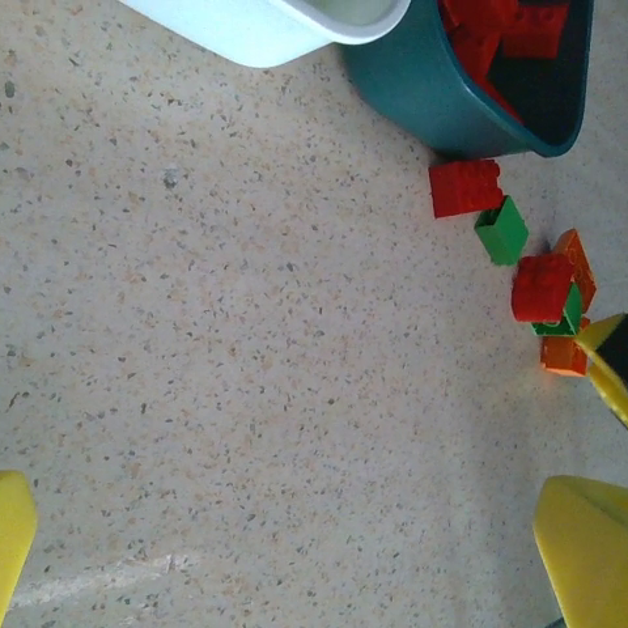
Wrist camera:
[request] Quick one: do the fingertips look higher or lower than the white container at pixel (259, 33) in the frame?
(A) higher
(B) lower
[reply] B
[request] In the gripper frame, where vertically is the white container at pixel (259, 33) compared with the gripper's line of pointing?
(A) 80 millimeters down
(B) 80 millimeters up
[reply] B
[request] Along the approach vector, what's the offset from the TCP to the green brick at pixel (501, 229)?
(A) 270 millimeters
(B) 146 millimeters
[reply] A
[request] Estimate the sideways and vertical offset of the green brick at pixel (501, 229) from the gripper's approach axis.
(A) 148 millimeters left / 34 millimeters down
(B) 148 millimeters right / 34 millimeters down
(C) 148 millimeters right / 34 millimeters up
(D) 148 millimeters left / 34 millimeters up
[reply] B
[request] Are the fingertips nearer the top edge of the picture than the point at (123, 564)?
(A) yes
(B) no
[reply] A
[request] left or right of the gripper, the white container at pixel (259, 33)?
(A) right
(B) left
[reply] B
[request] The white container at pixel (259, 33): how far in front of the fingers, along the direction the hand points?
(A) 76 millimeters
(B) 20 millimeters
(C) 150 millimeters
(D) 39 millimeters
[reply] C
